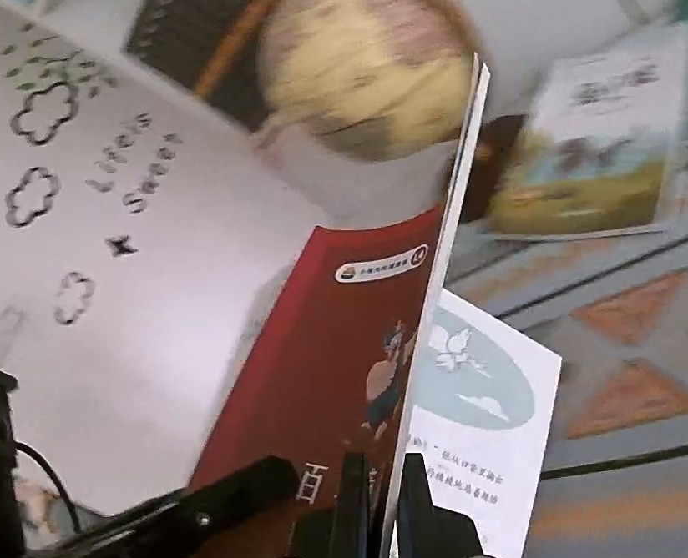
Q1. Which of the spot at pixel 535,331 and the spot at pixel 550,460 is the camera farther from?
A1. The spot at pixel 535,331

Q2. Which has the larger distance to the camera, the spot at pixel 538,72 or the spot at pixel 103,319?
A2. The spot at pixel 103,319

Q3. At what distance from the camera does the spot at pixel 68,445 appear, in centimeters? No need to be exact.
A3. ~138 cm

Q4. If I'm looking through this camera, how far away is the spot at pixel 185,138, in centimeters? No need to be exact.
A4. ~201 cm

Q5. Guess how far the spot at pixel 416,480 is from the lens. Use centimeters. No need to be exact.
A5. ~11 cm

